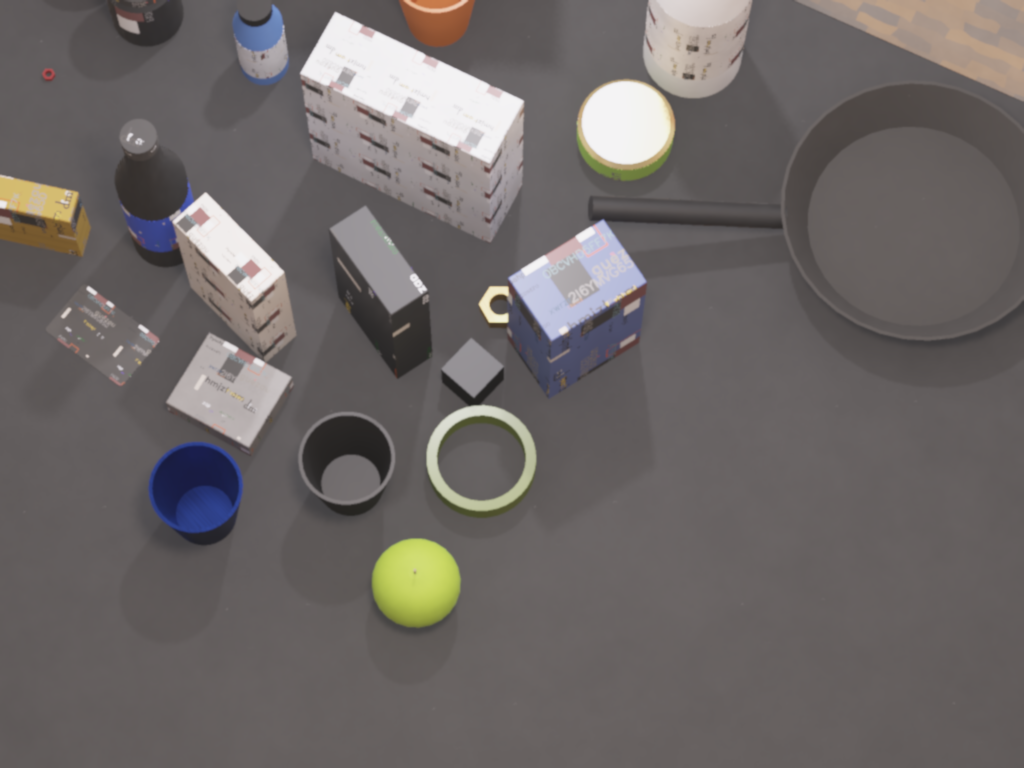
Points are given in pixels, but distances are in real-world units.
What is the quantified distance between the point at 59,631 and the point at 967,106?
90.9 cm

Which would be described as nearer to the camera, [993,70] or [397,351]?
[397,351]

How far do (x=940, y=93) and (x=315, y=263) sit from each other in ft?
1.86

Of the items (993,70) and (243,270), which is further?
(993,70)

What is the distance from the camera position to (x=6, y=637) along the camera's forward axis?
8.772 ft

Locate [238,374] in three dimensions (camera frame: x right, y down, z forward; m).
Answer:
(-0.234, -0.008, 2.715)

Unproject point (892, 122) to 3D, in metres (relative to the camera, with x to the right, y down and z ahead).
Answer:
(0.336, -0.231, 2.807)

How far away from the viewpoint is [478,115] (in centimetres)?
261.0

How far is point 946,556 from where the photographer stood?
2698 mm

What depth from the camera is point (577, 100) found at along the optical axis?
2823 mm

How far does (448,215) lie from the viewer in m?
2.77

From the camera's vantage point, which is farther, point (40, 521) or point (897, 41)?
point (897, 41)

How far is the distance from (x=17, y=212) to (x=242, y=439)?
272 mm

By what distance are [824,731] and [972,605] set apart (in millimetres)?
168

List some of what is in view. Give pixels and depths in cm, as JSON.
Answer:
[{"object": "pan", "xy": [891, 210], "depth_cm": 278.8}]

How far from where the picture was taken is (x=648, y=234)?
2785 mm

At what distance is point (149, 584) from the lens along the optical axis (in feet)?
8.82

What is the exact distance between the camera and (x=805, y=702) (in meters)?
2.66
